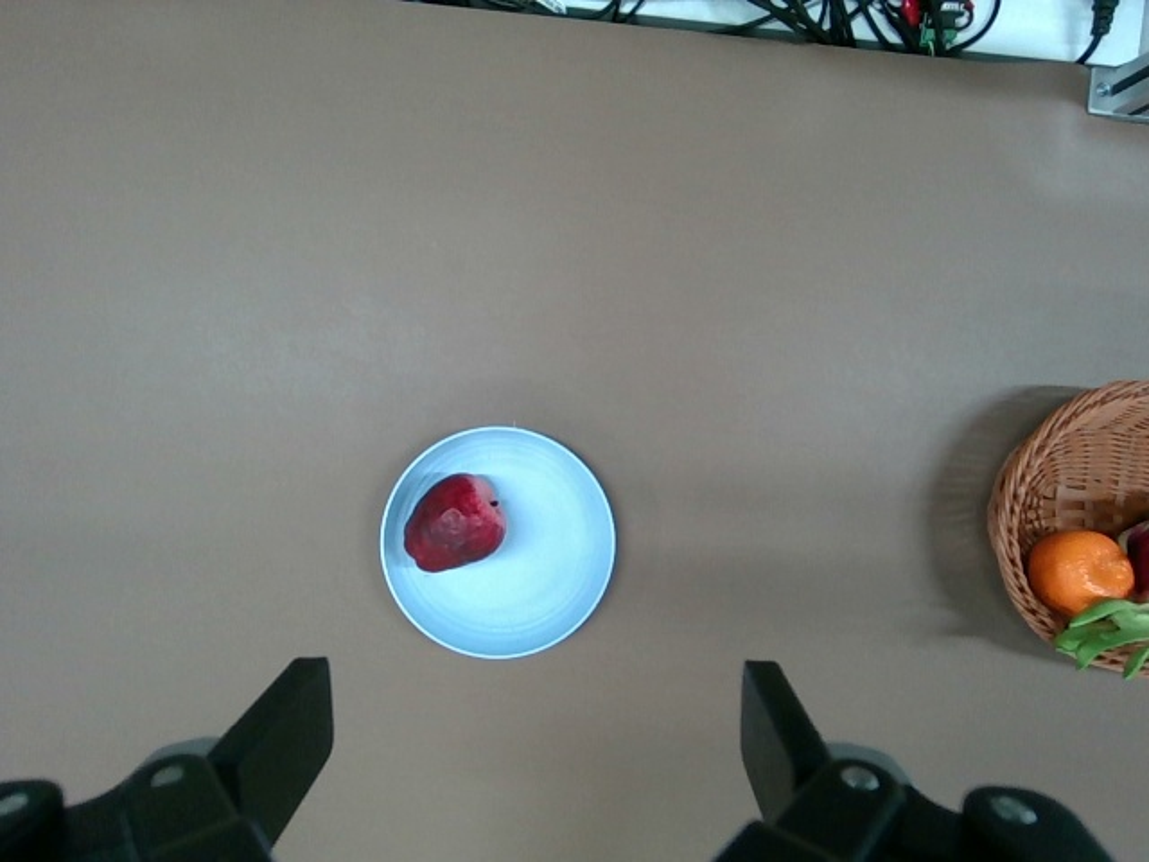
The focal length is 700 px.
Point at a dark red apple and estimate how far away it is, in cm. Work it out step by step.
Location: (456, 528)
Edges: (404, 541), (498, 504)
Size in pixels = sqrt((498 - 404)**2 + (541 - 504)**2) = 101 px
True size ~ 8.0 cm
Depth = focal length * true size / size in pixels = 700 * 8.0 / 101 = 55.4 cm
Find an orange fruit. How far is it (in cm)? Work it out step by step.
Location: (1079, 566)
Edges: (1065, 533), (1091, 604)
Size in pixels = sqrt((1091 - 1065)**2 + (604 - 533)**2) = 76 px
True size ~ 6.0 cm
Depth = focal length * true size / size in pixels = 700 * 6.0 / 76 = 55.3 cm
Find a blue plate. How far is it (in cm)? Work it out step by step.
Location: (508, 606)
Edges: (381, 543), (614, 543)
Size in pixels = 614 - 381 = 233 px
True size ~ 19.8 cm
Depth = focal length * true size / size in pixels = 700 * 19.8 / 233 = 59.5 cm
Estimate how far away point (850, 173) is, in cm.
62.1
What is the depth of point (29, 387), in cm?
58.8
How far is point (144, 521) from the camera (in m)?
0.596
